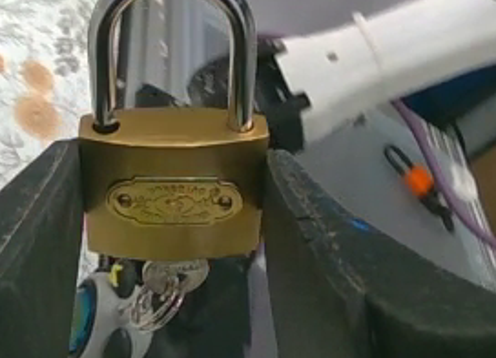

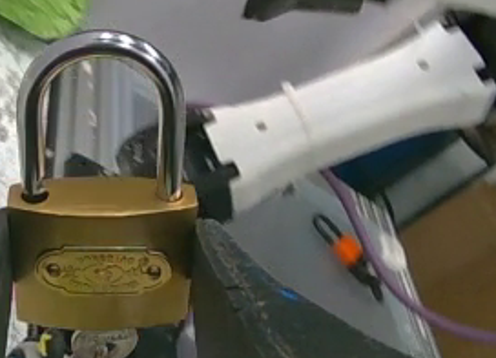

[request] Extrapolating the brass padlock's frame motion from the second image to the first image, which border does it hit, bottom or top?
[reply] top
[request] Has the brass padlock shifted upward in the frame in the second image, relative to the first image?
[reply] no
